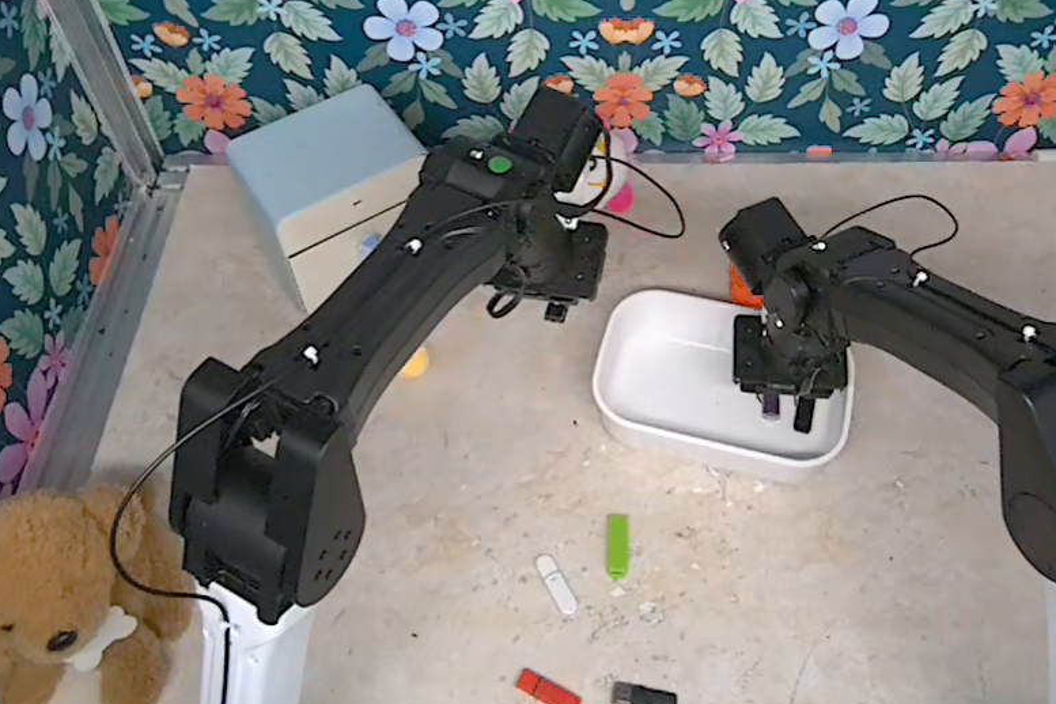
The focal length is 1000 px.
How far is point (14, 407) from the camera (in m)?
1.00
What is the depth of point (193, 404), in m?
0.53
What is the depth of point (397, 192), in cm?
103.7
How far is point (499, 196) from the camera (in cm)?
63.7
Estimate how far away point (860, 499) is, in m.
0.96
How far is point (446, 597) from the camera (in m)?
0.89
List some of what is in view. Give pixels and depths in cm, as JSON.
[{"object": "black silver usb drive", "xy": [632, 696], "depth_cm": 83.3}, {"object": "red usb drive", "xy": [557, 697], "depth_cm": 83.5}]
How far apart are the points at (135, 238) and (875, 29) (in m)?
0.91
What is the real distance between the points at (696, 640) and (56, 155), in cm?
83.5
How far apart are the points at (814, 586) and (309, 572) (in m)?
0.53
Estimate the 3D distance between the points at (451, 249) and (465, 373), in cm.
45.2
